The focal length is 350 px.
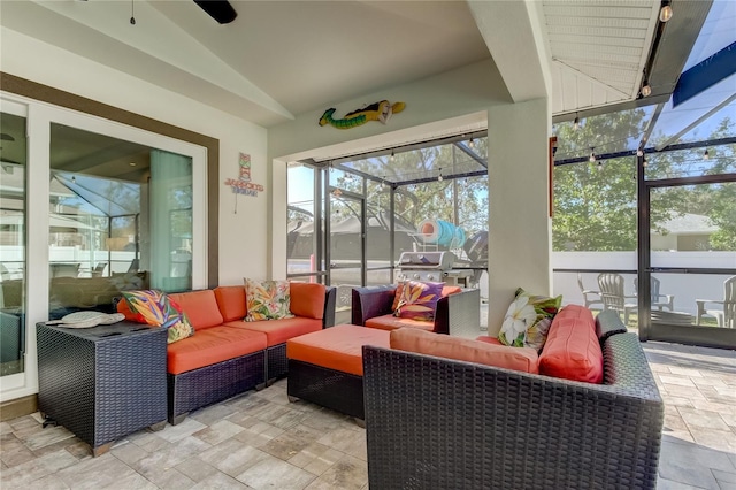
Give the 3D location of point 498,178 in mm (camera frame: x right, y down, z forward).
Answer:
(1158, -586, 3100)

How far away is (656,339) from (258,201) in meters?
5.44

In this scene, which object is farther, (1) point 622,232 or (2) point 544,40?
(1) point 622,232

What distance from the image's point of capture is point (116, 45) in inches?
108

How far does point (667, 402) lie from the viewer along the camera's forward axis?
279cm

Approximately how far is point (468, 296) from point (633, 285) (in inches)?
113

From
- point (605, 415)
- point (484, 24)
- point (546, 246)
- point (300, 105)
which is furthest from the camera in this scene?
point (300, 105)

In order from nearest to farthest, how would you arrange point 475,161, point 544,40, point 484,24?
point 484,24 < point 544,40 < point 475,161

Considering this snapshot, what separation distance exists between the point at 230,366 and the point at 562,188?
4.86 meters

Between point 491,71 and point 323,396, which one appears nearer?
point 323,396

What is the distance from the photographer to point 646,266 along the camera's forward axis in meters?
4.53

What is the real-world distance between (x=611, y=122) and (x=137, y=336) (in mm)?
5061

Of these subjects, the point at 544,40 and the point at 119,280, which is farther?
the point at 119,280

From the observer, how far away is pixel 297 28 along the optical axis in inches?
117

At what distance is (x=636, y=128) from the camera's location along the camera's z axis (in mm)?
4000

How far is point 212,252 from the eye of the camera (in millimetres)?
3900

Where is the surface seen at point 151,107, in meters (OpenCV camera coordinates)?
(-2.11, -1.34, 3.40)

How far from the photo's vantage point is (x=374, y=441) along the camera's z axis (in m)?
1.50

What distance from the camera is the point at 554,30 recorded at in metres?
2.46

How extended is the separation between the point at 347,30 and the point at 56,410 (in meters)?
3.54

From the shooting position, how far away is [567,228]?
16.4 feet

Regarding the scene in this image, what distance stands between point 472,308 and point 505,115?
1.84 m

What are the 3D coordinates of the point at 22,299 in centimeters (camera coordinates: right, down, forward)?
(-258, 41, 261)
